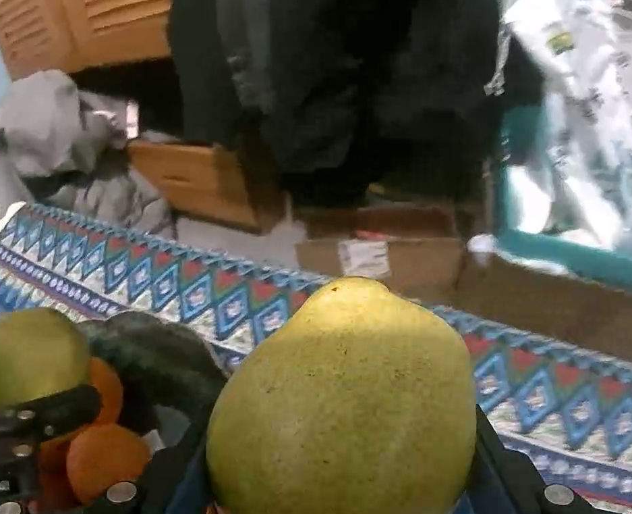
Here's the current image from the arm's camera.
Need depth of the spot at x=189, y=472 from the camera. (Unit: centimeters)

8.1 centimeters

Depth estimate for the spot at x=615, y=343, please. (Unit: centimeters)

42.8 centimeters

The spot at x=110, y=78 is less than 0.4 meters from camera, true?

no

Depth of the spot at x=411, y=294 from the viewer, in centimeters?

67.9 centimeters

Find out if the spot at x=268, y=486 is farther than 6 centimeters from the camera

yes

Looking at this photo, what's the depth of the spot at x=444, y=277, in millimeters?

657 millimeters

